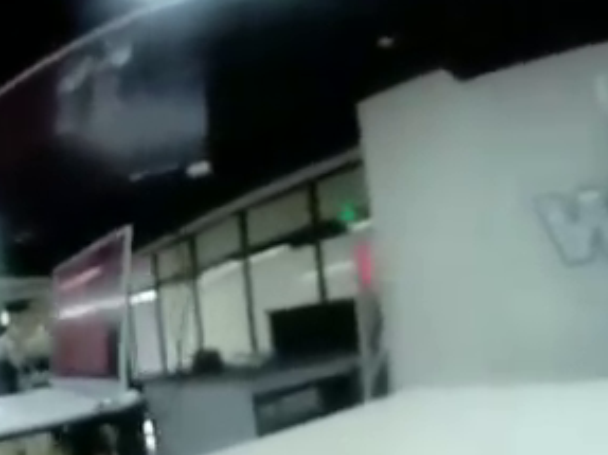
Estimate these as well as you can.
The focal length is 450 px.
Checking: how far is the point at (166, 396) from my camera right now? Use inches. approx. 101.5 in
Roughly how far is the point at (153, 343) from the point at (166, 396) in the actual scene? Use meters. approx. 3.204 m
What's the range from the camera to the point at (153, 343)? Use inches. approx. 218.4 in
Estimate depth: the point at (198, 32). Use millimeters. approx. 671 mm
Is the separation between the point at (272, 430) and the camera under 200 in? yep
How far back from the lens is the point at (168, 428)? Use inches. approx. 100.9 in
